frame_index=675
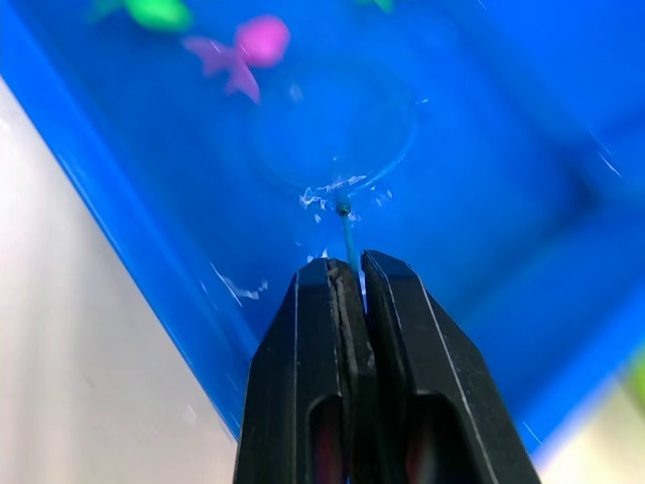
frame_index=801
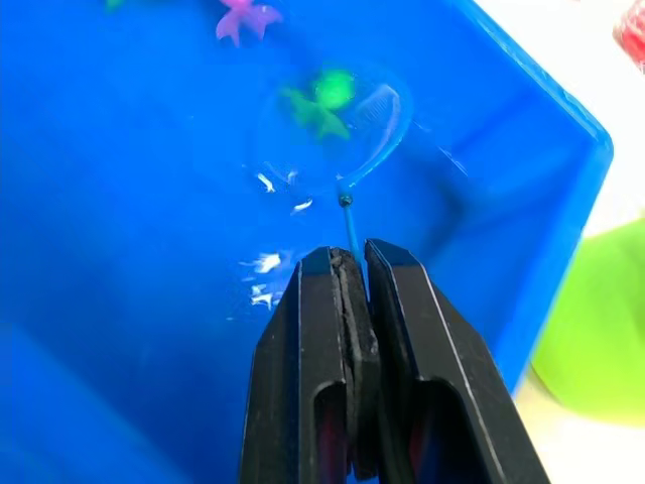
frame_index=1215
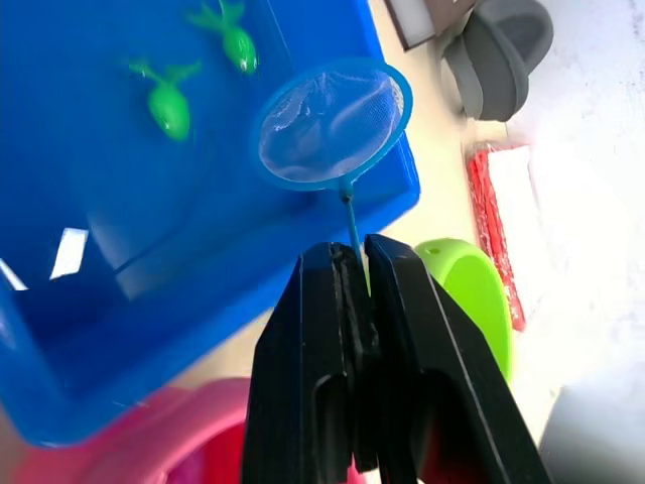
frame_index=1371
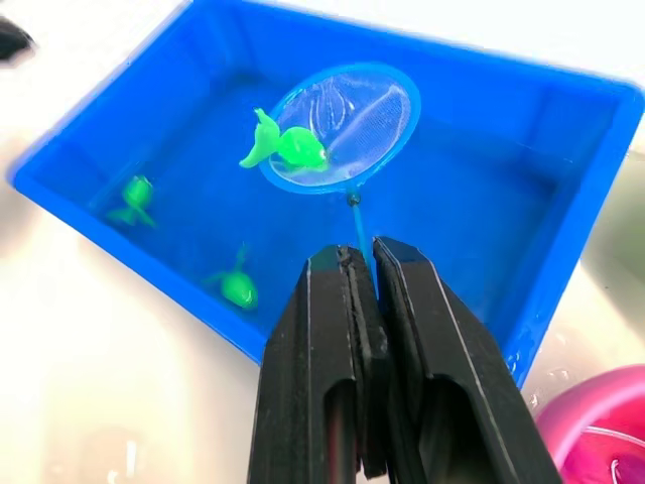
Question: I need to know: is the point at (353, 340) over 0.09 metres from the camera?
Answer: no

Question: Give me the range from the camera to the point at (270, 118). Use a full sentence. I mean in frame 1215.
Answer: The range from the camera to the point at (270, 118) is 0.192 metres.

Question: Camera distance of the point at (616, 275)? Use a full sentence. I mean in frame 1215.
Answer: The depth of the point at (616, 275) is 0.657 metres.

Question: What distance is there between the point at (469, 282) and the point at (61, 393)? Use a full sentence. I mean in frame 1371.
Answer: The distance of the point at (469, 282) from the point at (61, 393) is about 0.284 metres.

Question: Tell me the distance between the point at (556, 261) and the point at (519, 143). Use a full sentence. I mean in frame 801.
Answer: The segment joining the point at (556, 261) and the point at (519, 143) has a length of 0.066 metres.

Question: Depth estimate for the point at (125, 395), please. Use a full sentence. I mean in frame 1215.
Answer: The distance between the lens and the point at (125, 395) is 0.110 metres.

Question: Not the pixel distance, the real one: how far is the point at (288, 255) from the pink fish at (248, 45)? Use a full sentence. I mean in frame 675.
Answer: The straight-line distance between the point at (288, 255) and the pink fish at (248, 45) is 0.088 metres.

